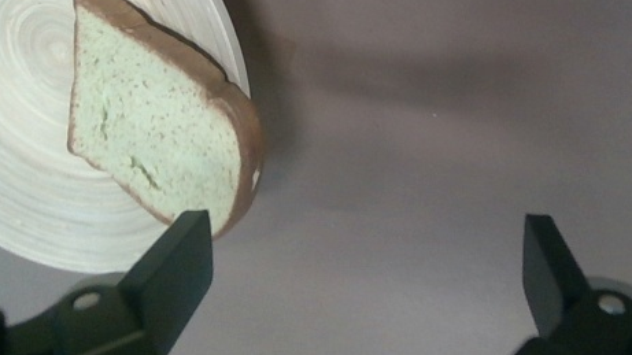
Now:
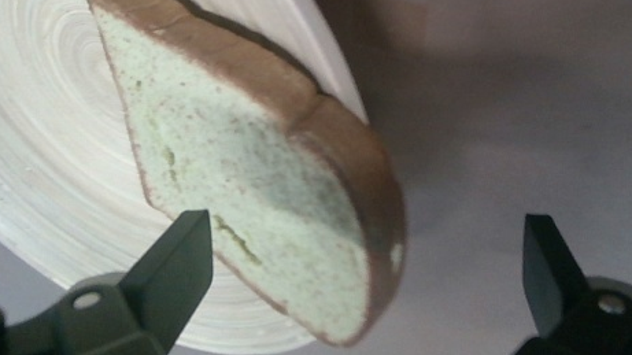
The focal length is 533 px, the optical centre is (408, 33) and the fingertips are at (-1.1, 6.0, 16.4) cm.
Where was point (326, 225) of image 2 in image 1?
[218, 155]
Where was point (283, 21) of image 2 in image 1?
[213, 36]
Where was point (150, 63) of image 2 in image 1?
[114, 49]
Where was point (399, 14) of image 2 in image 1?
[279, 45]
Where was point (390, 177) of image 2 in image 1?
[260, 132]
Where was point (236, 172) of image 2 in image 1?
[162, 123]
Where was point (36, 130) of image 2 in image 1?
out of view
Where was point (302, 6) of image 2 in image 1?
[227, 31]
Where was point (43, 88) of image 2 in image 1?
out of view
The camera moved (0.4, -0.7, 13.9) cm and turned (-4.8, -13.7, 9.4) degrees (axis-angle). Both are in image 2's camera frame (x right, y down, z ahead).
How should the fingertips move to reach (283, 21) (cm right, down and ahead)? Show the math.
Match in image 1: (213, 36)
Lens distortion: small
Corrected for the turn = (213, 36) rotated by (4.8, 13.7, -9.4) degrees = (347, 12)
Shift in x = 347 − 283 = 64 px
Pixels from centre = 347 − 408 = -61 px
Depth = (focal length × move right − pixels from centre × move ahead) ÷ shift = (533 × 0.4 − (-61) × 13.9) ÷ 64 = (213.2 − (-847.9)) ÷ 64 = 1061.1 ÷ 64 = 16.6 cm
Right of the camera = (x − centre x) × depth ÷ focal length = (283 − 408) × 16.6 ÷ 533 = -3.9 cm
Down from the camera = (y − centre y) × depth ÷ focal length = (21 − 33) × 16.6 ÷ 533 = -0.4 cm
Offset = (right, down, depth) − fingertips = (-3.9, -0.4, 16.6) − (-1.1, 6.0, 16.4) = (-2.8, -6.4, 0.2) cm
Would closing now pinch that exact spot? no
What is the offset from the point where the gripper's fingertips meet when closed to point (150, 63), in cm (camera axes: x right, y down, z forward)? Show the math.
Match in image 1: (114, 49)
Lens distortion: small
Corrected for the turn = (114, 49) rotated by (4.8, 13.7, -9.4) degrees = (266, 38)
Shift in x = 266 − 150 = 116 px
Pixels from centre = 266 − 408 = -142 px
Depth = (focal length × move right − pixels from centre × move ahead) ÷ shift = (533 × 0.4 − (-142) × 13.9) ÷ 116 = (213.2 − (-1973.8)) ÷ 116 = 2187 ÷ 116 = 18.9 cm
Right of the camera = (x − centre x) × depth ÷ focal length = (150 − 408) × 18.9 ÷ 533 = -9.1 cm
Down from the camera = (y − centre y) × depth ÷ focal length = (63 − 33) × 18.9 ÷ 533 = 1.1 cm
Offset = (right, down, depth) − fingertips = (-9.1, 1.1, 18.9) − (-1.1, 6.0, 16.4) = (-8.0, -4.9, 2.5) cm
Would closing now pinch that exact spot? no
